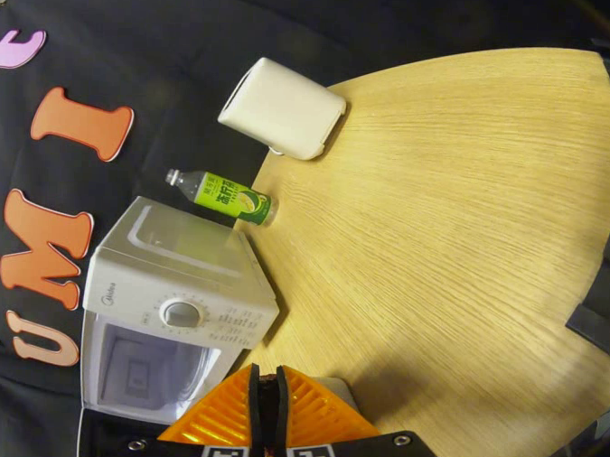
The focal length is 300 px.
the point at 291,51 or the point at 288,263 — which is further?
the point at 291,51

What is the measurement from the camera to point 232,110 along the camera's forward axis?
13.29 inches

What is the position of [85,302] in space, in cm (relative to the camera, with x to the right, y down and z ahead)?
(-23.1, 8.9, 22.8)

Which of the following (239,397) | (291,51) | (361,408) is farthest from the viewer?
(291,51)

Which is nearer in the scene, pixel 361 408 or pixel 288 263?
pixel 361 408

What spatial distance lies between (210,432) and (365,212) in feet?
0.869

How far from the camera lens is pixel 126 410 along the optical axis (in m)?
0.340

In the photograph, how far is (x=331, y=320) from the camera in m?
0.272

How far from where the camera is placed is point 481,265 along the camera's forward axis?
163mm

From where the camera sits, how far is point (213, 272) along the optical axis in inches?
12.92

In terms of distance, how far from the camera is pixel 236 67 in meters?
0.636

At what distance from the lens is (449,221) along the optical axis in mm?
200

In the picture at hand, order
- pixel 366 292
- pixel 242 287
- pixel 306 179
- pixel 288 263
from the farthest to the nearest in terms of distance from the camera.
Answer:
pixel 306 179, pixel 288 263, pixel 242 287, pixel 366 292

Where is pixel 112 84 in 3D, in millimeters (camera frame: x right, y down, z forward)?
(-480, -439, 527)

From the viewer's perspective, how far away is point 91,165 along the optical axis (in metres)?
0.573

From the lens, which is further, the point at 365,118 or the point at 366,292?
the point at 365,118

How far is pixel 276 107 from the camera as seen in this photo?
35.3 centimetres

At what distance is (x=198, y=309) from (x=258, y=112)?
289mm

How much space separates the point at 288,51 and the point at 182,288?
759 mm

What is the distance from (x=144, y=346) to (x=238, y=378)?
0.517 meters

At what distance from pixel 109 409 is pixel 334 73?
1.079m

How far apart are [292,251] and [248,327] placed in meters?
0.135

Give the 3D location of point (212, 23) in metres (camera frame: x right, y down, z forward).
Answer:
(-0.222, -0.643, 0.561)
